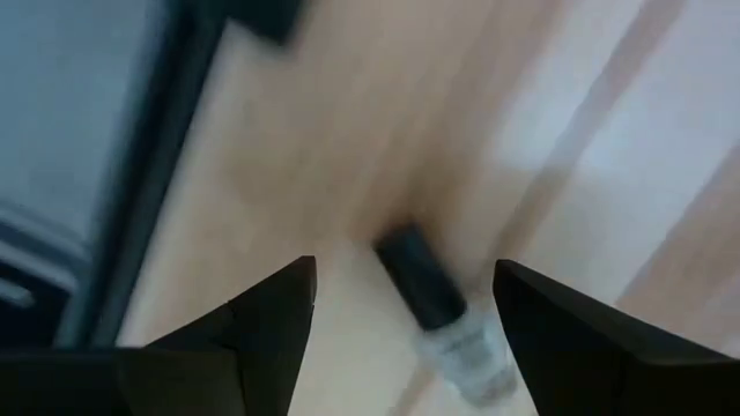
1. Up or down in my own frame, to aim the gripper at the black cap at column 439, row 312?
Down
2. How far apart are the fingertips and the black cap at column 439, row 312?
Approx. 1.2 inches
